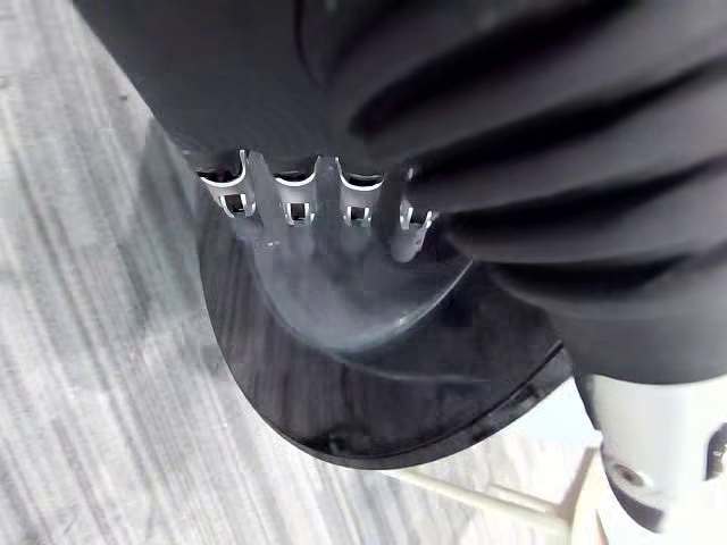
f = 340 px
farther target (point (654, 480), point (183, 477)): point (183, 477)
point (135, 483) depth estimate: 49.1 cm
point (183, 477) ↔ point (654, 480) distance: 60.6 cm
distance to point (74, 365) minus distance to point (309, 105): 40.8 cm
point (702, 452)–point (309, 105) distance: 18.3 cm
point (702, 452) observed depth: 12.9 cm
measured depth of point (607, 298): 6.1 cm
